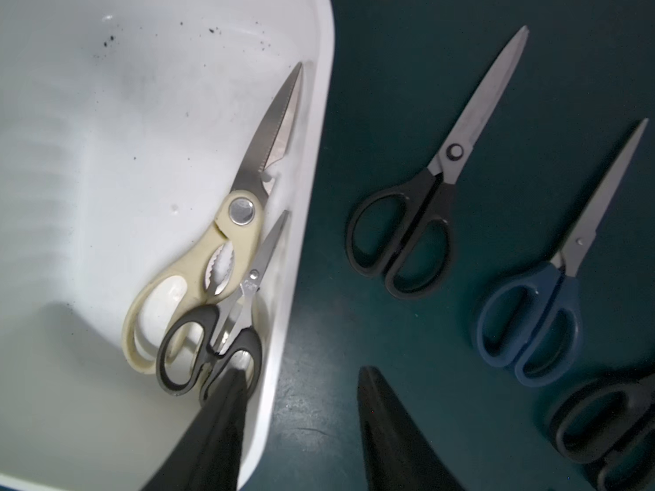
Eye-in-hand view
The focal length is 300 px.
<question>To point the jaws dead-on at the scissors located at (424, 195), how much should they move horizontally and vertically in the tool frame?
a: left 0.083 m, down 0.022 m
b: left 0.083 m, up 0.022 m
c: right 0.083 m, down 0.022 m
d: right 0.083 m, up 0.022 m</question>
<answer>d</answer>
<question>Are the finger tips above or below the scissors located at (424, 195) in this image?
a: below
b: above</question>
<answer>a</answer>
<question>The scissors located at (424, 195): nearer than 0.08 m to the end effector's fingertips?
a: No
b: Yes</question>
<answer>a</answer>
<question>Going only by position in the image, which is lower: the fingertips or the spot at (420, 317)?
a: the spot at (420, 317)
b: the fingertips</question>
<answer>b</answer>
